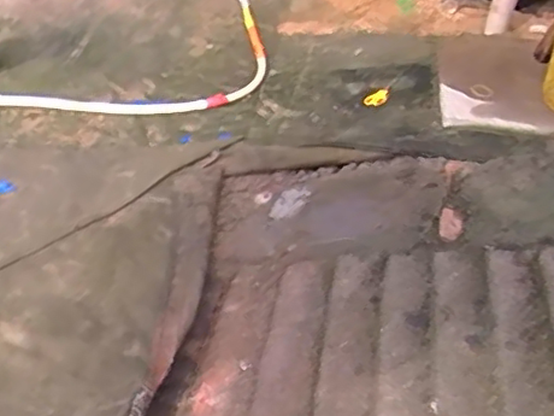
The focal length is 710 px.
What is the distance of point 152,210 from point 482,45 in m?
0.87

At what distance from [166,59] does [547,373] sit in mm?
1228

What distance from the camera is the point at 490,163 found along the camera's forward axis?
1.24 meters

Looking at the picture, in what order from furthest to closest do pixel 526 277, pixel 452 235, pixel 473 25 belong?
pixel 473 25, pixel 452 235, pixel 526 277

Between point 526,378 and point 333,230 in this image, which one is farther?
point 333,230

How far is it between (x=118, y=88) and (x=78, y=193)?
42.5cm

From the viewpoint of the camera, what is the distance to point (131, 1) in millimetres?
2005

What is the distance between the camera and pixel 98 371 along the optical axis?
1067 mm

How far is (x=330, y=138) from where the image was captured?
1478mm

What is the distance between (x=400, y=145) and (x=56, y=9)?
1.10 meters

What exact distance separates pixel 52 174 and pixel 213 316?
0.51 metres

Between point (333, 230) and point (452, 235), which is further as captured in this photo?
point (333, 230)

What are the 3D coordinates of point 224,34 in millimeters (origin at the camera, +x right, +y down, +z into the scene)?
(-140, -458, 1847)

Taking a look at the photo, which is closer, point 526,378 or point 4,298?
point 526,378

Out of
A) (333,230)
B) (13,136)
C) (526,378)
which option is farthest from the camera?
(13,136)

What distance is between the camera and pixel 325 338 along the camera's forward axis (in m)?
1.04

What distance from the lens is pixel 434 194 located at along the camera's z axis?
1.25m

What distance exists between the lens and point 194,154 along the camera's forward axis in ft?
4.99

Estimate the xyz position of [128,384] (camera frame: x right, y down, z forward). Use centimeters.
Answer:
(-22.3, 26.2, 106.1)

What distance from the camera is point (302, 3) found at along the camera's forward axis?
6.209 ft

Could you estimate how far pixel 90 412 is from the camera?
1018 millimetres

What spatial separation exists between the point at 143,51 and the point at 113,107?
10.00 inches

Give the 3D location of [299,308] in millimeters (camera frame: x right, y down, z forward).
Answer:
(33, 155, 1116)
